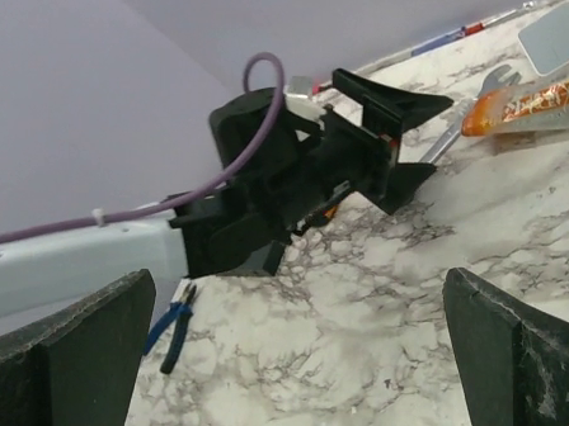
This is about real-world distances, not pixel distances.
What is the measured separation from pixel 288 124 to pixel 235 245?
115 millimetres

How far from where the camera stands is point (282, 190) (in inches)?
17.81

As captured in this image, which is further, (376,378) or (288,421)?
(288,421)

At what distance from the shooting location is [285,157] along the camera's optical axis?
44.0cm

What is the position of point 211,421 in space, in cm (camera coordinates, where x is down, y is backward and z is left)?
(26.8, -64.3, 9.3)

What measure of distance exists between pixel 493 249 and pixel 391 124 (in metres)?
0.157

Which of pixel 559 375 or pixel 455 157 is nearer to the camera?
pixel 559 375

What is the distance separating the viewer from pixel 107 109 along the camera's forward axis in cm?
91.6

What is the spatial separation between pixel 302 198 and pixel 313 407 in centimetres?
23.5

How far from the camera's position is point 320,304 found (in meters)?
0.611

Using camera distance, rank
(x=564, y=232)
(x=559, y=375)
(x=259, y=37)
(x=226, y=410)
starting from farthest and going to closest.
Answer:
(x=259, y=37) → (x=226, y=410) → (x=564, y=232) → (x=559, y=375)

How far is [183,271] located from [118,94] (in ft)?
1.983

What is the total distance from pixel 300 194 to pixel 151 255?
0.461ft

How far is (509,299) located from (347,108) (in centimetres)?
74.5

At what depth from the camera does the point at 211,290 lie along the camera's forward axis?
2.686ft

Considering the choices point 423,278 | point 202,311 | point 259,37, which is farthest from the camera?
point 259,37

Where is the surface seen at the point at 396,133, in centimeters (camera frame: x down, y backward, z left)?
(-7.4, -46.2, -10.6)

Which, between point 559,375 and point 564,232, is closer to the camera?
point 559,375

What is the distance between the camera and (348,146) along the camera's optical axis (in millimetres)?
485

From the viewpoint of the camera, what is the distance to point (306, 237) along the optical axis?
708mm

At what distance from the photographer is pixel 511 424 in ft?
0.311

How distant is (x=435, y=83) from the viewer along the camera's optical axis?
2.256ft

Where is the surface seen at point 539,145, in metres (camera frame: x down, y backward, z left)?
(-0.071, -0.499, -0.264)
